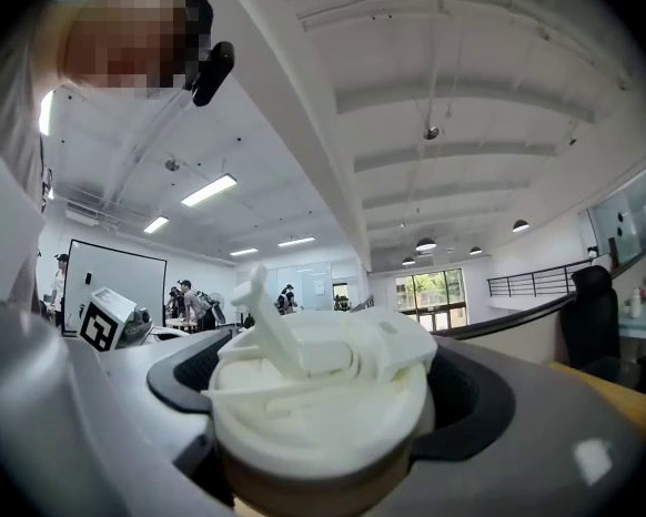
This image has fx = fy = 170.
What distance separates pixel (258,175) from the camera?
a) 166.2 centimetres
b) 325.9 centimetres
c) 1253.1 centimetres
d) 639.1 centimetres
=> b)
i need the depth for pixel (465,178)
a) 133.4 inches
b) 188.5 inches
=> a)
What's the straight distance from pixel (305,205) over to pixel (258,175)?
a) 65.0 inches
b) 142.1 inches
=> a)
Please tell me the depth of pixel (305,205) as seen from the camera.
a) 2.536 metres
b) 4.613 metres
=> b)
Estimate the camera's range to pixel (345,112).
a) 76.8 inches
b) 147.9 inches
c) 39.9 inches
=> a)
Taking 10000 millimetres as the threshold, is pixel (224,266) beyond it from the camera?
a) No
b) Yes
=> a)
